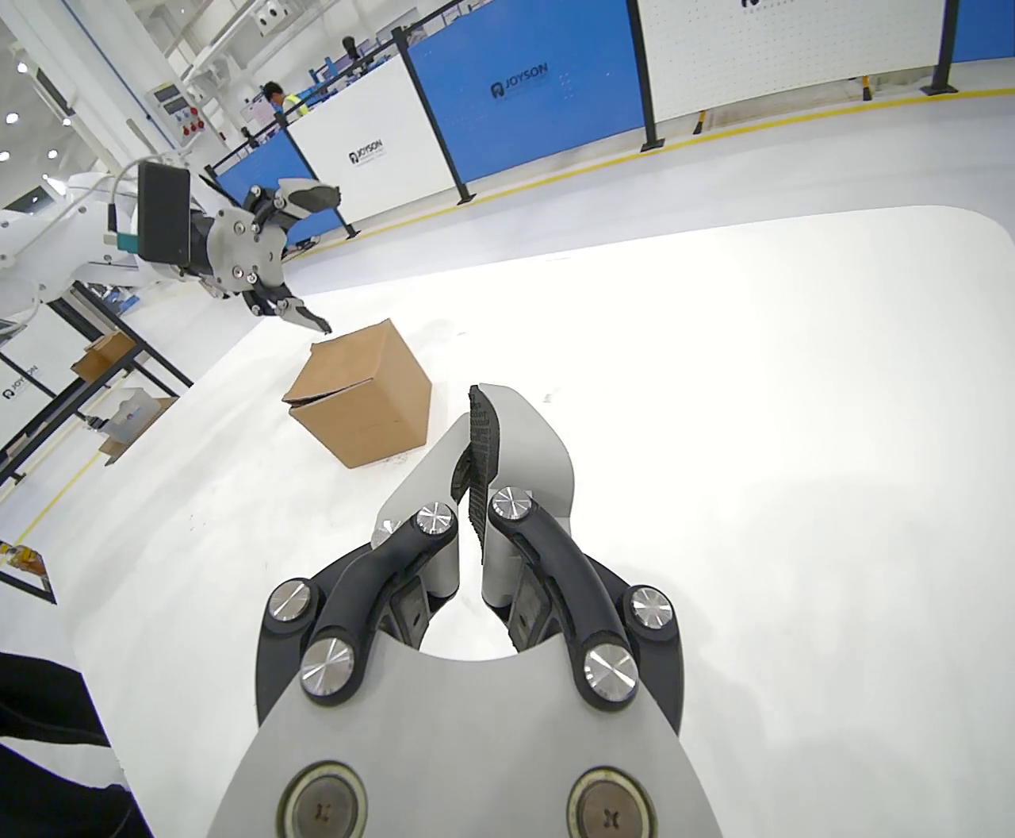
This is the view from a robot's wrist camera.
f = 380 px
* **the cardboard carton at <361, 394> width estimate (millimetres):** 116
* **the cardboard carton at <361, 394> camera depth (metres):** 0.286
